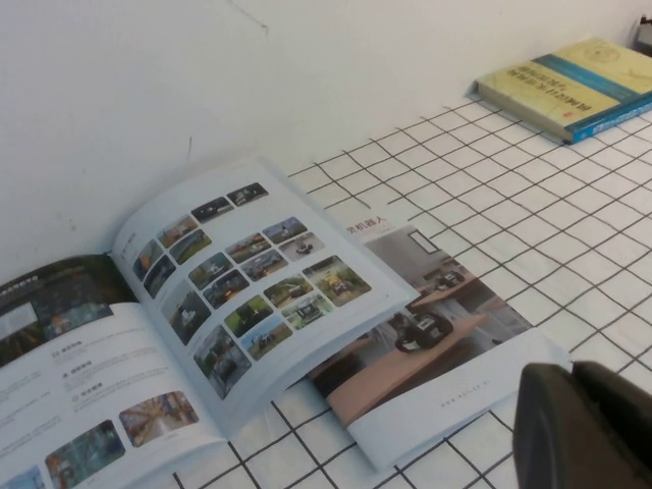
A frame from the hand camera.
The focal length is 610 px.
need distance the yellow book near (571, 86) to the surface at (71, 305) 0.706 meters
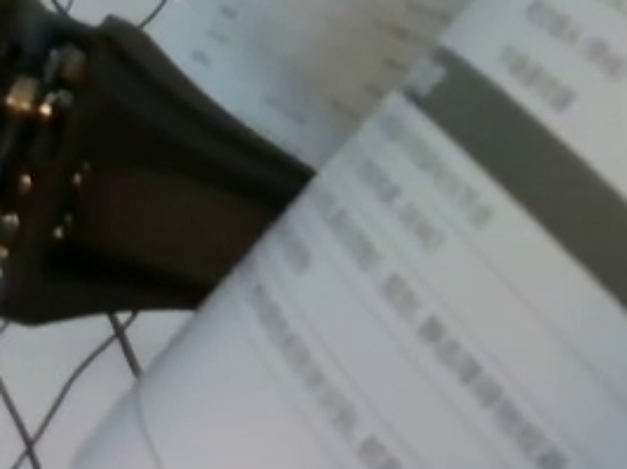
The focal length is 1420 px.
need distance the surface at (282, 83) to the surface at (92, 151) 0.095 meters
